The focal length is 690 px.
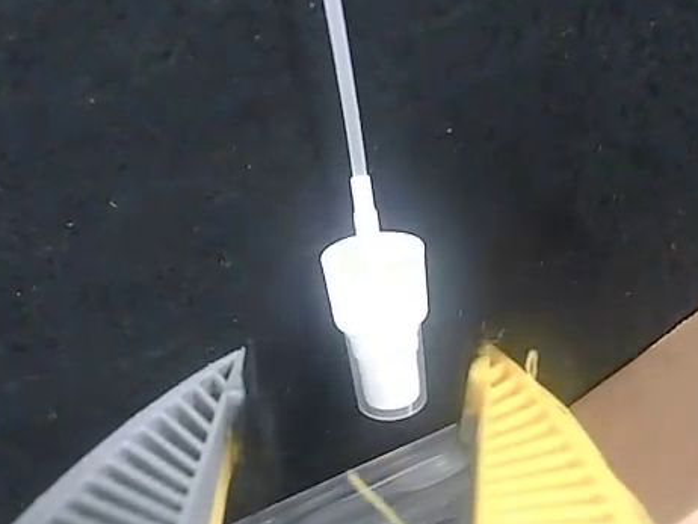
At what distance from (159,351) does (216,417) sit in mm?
60

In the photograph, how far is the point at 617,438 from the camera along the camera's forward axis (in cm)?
17.4

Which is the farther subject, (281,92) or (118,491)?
(281,92)

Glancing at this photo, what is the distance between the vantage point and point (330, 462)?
0.185 meters

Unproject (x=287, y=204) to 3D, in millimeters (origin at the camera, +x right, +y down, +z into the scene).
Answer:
(-15, -14, 164)

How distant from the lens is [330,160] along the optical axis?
6.45 inches

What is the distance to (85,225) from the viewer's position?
155 mm

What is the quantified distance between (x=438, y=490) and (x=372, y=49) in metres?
0.116

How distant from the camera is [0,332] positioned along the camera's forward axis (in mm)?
157

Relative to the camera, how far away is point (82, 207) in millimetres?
153

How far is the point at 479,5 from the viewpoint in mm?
162

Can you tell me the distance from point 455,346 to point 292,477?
56 millimetres

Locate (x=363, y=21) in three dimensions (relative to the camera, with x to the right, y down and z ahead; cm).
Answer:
(0.3, -5.4, 15.7)

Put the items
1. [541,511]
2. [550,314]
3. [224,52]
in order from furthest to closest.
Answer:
[550,314], [224,52], [541,511]

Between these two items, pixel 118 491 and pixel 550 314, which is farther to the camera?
pixel 550 314

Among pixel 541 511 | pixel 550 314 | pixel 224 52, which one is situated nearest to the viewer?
pixel 541 511

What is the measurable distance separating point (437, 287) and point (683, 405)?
0.066 meters

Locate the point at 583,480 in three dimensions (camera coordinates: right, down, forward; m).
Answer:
(0.033, 0.031, 0.097)

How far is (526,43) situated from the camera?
16.8 centimetres

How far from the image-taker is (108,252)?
157 millimetres

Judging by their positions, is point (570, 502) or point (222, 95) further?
point (222, 95)

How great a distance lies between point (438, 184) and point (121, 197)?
0.076 meters

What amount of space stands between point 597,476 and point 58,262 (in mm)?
120
